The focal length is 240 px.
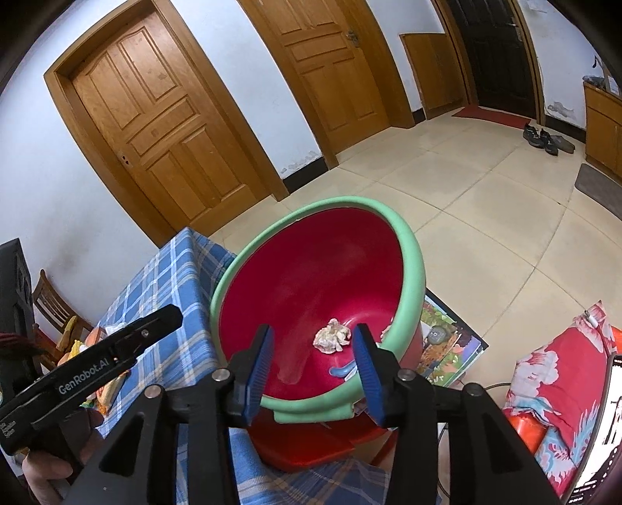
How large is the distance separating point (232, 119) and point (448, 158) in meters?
1.36

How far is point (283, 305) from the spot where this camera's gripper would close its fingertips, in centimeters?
25.4

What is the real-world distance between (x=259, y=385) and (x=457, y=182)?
1.32m

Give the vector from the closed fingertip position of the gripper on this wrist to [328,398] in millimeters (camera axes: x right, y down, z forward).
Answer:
(11, 60, 31)

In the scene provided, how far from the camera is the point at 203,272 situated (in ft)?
1.12

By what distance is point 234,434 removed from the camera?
132 millimetres

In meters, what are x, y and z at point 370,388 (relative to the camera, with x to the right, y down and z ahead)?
(0.023, 0.046, 0.083)

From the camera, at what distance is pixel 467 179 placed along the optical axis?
3.302 feet

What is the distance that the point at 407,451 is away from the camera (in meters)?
0.04

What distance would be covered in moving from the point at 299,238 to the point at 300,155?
1.41 meters

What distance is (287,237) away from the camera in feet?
1.08

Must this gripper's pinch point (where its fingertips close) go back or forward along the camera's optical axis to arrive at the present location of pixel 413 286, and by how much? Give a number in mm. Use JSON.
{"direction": "forward", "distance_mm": 34}

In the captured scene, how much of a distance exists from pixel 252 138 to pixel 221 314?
1.39 m

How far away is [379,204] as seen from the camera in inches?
8.77

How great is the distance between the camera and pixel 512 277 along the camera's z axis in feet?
1.98

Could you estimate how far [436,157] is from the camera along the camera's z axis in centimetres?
124.9

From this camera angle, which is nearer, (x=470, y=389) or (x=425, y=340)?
(x=470, y=389)

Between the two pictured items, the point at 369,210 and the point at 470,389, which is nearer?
the point at 470,389

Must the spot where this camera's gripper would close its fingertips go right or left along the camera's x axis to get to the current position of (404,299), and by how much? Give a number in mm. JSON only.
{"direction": "right", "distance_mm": 65}

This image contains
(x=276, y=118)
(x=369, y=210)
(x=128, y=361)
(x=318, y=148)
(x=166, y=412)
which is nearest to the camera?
(x=166, y=412)

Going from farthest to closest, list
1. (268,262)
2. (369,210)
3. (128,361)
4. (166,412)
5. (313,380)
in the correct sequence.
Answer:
(313,380) → (268,262) → (369,210) → (128,361) → (166,412)

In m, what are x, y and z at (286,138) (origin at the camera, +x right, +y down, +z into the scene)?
(-0.167, -0.879, 1.413)

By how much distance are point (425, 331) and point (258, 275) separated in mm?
301

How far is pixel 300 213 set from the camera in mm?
305

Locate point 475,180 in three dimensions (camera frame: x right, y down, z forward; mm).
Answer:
(857, -470, 972)

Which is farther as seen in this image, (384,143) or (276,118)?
(384,143)

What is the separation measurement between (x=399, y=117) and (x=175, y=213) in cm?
204.4
